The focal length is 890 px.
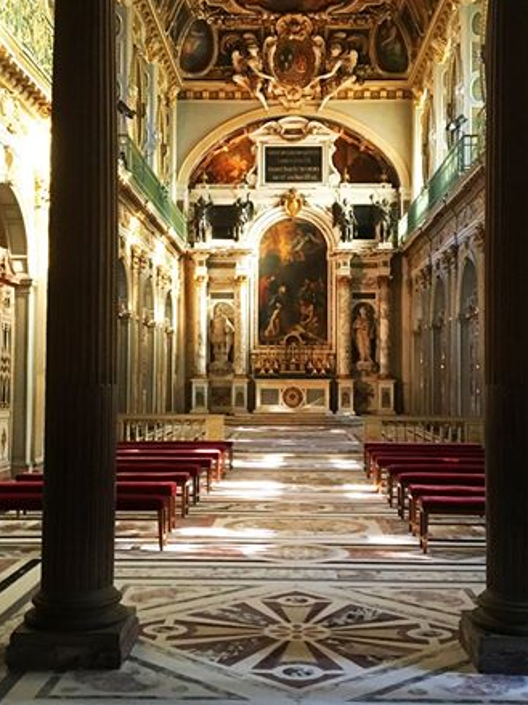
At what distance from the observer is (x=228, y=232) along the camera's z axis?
31.8 m

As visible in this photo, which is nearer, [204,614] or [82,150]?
[82,150]

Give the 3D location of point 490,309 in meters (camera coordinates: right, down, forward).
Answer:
(1.46, -0.28, 5.73)

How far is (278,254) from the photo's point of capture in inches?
1261

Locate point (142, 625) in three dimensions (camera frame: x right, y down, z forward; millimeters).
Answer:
(-875, 1959, 6461)

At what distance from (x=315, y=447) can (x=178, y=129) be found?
45.3 feet

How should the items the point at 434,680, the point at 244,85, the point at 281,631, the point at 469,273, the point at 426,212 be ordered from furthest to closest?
the point at 244,85
the point at 426,212
the point at 469,273
the point at 281,631
the point at 434,680

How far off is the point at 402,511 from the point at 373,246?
20417 mm

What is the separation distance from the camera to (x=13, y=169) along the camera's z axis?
13626 millimetres

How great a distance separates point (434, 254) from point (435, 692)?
20.5 meters

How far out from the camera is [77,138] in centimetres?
568

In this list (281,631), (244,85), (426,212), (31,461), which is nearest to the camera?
(281,631)

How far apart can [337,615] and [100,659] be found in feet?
6.72

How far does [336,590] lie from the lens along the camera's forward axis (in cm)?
761

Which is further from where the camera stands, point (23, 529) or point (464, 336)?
point (464, 336)

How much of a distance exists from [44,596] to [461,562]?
4678 mm

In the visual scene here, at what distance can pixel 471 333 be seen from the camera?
68.4ft

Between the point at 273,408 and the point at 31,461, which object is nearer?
the point at 31,461

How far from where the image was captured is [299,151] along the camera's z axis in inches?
1231

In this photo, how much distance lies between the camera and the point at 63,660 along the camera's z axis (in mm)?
5432

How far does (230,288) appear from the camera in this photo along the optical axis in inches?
1250

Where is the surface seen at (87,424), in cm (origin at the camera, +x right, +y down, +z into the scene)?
(-111, 45, 562)

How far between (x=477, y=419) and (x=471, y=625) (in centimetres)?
1178
